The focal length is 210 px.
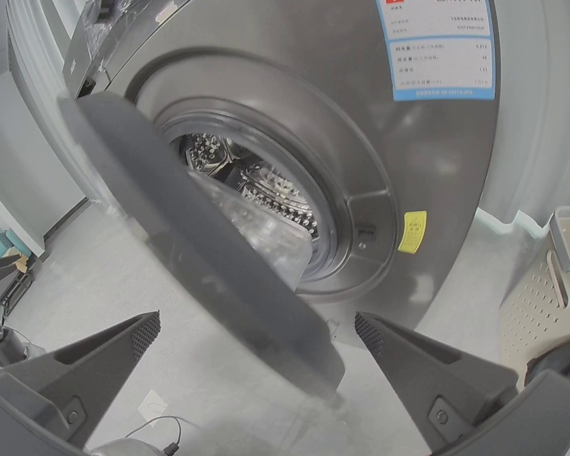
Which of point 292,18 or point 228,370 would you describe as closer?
point 292,18

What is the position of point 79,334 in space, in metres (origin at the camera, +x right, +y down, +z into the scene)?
(-1.078, 0.624, 0.751)

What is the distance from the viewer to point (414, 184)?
0.156 m

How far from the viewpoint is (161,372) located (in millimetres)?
589

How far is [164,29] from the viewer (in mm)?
117

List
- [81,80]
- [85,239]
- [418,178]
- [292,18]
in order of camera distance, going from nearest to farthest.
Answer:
1. [292,18]
2. [418,178]
3. [81,80]
4. [85,239]

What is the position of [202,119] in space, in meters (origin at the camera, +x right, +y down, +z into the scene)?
(-0.086, -0.117, 0.196)

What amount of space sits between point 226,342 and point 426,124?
2.453 ft

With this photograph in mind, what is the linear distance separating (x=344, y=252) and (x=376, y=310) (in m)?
0.142

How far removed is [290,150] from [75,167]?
2.581 m

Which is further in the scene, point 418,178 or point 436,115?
point 418,178

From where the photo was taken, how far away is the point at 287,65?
0.406 ft

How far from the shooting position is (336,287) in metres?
0.334

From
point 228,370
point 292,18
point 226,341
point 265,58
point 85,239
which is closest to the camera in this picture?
point 292,18

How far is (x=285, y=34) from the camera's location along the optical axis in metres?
0.106

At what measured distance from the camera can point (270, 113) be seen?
166mm

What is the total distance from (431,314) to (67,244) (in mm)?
2912

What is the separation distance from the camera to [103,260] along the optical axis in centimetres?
118.9

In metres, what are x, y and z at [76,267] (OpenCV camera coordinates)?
(-1.701, 0.381, 1.226)

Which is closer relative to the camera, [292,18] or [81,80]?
[292,18]

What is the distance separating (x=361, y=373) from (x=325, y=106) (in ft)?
2.019

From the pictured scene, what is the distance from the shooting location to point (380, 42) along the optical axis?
93 mm

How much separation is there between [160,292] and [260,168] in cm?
75.3
